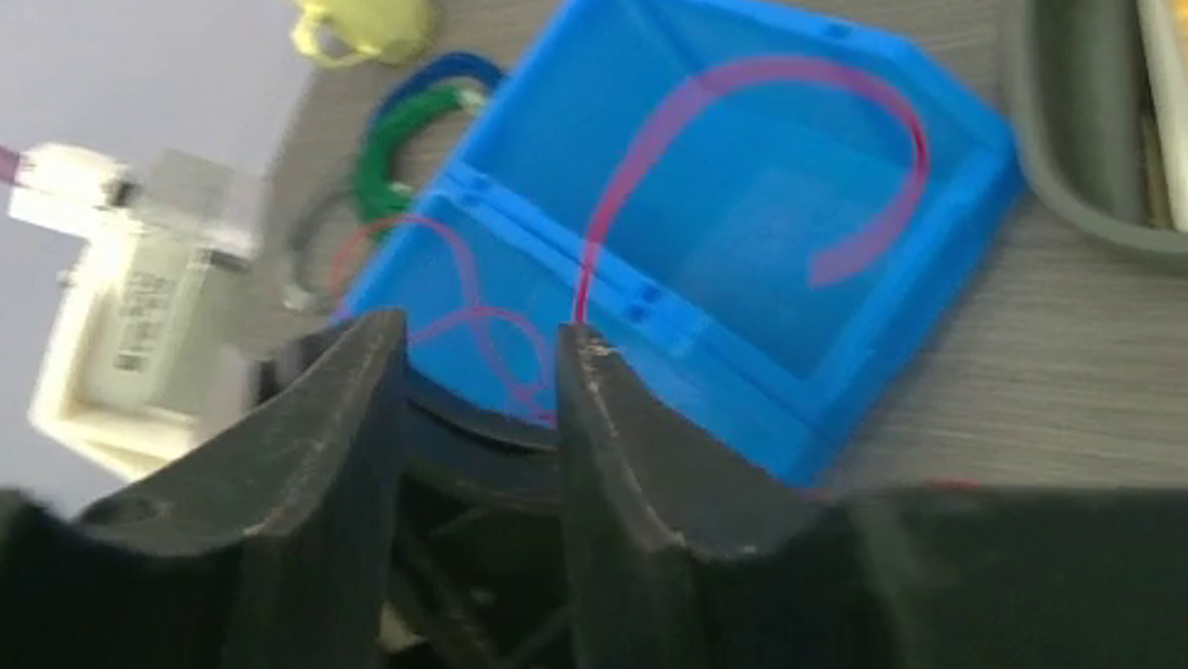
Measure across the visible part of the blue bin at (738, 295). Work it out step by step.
True span: about 24.8 cm
Edge pixels: (503, 86), (893, 375)
Span in the image = sqrt((893 - 503)^2 + (375 - 86)^2) = 485 px
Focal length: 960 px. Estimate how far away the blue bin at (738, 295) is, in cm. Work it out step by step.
Distance = focal length * true span / span in the image = 960 * 24.8 / 485 = 49.1 cm
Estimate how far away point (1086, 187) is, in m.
0.405
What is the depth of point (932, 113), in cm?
40.9
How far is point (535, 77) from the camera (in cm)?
53.2
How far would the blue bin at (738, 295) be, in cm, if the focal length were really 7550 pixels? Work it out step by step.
Distance = focal length * true span / span in the image = 7550 * 24.8 / 485 = 386.1 cm
